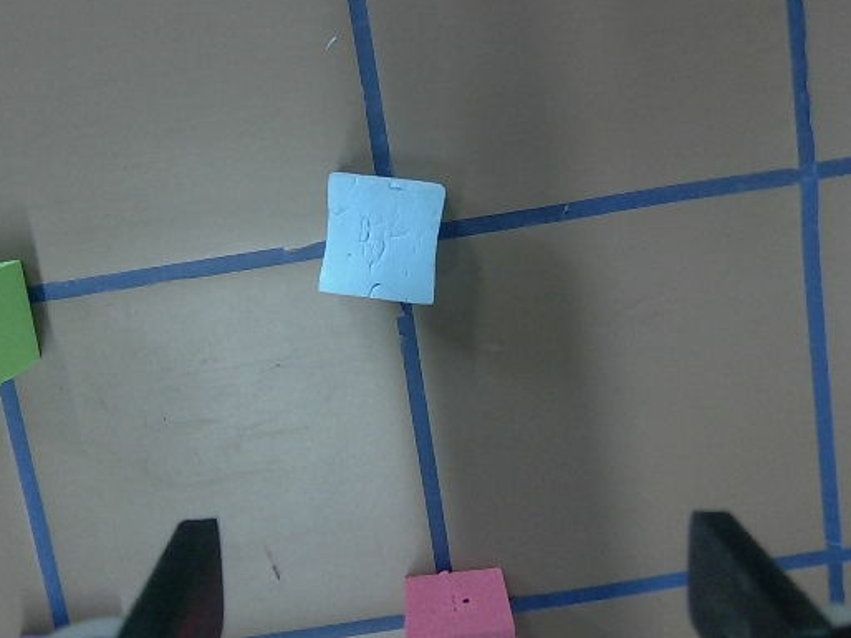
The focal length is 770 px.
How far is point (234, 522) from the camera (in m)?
0.47
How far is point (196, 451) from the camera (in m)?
0.46
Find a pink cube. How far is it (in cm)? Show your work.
Pixel: (457, 610)
Opposite edges: (406, 609), (509, 609)
Span in the image = 509 - 406 = 103 px
Actual span: about 5.9 cm
Depth = focal length * actual span / span in the image = 770 * 5.9 / 103 = 44.1 cm
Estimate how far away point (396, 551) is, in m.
0.47
